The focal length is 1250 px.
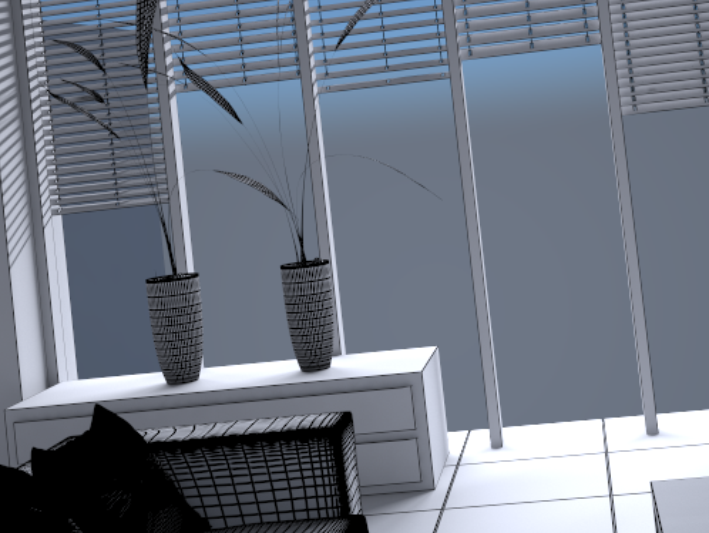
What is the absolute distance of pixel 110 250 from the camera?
17.1m

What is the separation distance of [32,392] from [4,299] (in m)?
0.43

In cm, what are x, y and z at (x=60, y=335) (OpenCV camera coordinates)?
(-131, 30, 580)

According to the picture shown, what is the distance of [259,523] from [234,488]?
0.40 ft

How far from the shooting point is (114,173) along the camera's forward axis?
5.74m

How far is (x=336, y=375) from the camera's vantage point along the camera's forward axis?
5013 millimetres

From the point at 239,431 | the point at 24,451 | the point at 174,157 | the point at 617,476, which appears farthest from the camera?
the point at 174,157

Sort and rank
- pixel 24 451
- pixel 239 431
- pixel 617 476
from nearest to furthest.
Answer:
pixel 239 431
pixel 617 476
pixel 24 451

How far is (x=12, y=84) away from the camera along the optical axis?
557 centimetres

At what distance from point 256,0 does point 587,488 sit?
251 centimetres

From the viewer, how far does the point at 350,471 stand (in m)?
3.73

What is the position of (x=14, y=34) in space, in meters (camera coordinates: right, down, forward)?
(-1.51, -1.03, 5.62)

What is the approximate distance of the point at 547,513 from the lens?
174 inches

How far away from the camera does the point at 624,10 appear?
17.3ft

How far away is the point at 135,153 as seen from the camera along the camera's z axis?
5703mm

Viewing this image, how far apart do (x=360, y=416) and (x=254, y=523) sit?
1320 mm

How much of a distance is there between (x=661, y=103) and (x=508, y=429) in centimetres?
161

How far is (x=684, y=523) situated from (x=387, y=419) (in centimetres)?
210

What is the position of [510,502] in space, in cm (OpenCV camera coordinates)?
(56, 84, 462)

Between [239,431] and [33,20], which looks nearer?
[239,431]

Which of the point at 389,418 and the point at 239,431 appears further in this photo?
the point at 389,418

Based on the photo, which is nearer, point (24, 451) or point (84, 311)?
point (24, 451)

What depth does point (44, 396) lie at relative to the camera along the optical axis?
537cm
